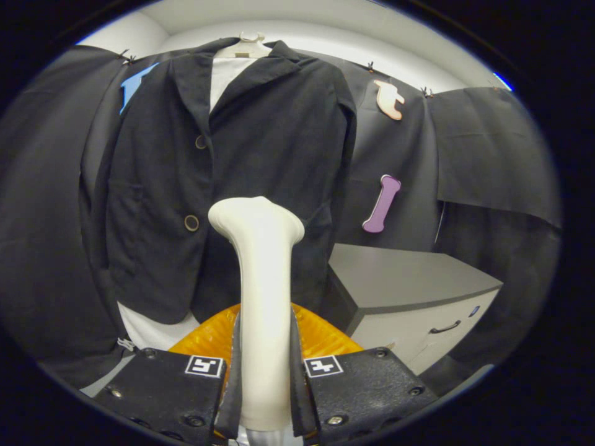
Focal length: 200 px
Checking the dark blazer at column 214, row 179 against the garment steamer at column 263, row 279, the one with less depth is the garment steamer.
The estimated distance from the grey cabinet at column 413, row 291 to the dark blazer at column 214, row 179 is 372 millimetres.
Looking through the camera, the grey cabinet at column 413, row 291 is about 293 millimetres away.
Relative to the camera, pixel column 304, row 287 sits at a depth of 298 millimetres.
In camera coordinates, pixel column 119, row 241 has a depth of 221 millimetres.
Seen from the camera, pixel column 323, row 327 lies at a depth of 104 millimetres.
From the viewpoint of this photo, pixel column 200, row 306 is 252 millimetres away.
Comparing pixel column 194, row 325 with pixel column 421, row 157, the nearer to the camera is pixel column 194, row 325.
